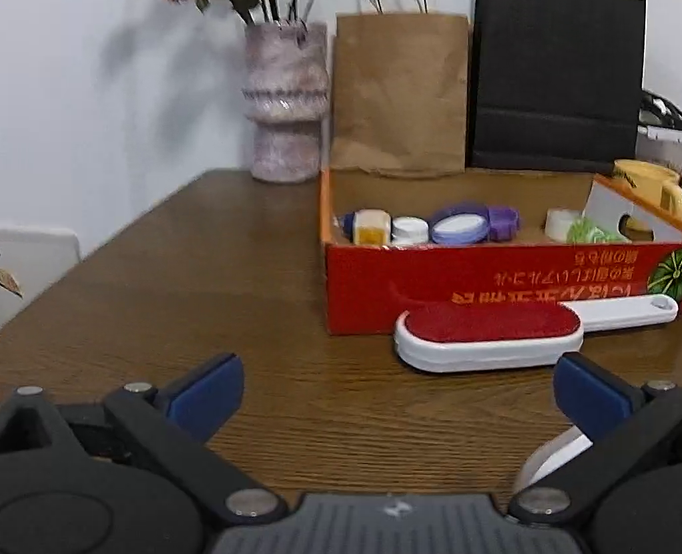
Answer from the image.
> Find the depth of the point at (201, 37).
~76.1 cm
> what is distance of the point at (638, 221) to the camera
~45.0 cm
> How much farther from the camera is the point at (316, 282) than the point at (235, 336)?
~7.9 cm
